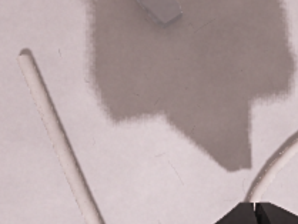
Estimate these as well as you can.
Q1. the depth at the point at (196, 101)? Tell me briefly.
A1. The point at (196, 101) has a depth from the camera of 185 millimetres.

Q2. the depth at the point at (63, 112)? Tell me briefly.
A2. The point at (63, 112) has a depth from the camera of 187 millimetres.

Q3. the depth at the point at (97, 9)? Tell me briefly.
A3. The point at (97, 9) has a depth from the camera of 200 millimetres.

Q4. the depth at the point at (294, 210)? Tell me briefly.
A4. The point at (294, 210) has a depth from the camera of 168 millimetres.

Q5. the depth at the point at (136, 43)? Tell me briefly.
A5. The point at (136, 43) has a depth from the camera of 194 millimetres.

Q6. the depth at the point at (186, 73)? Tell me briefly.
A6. The point at (186, 73) has a depth from the camera of 189 millimetres.

